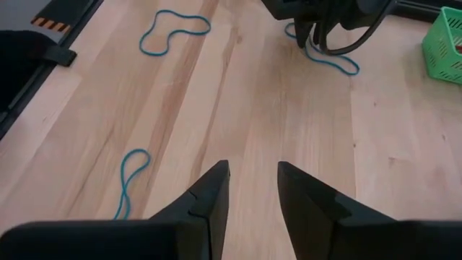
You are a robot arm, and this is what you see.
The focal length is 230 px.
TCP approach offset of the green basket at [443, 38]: 29 cm.
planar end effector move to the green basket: 32 cm right, 6 cm up.
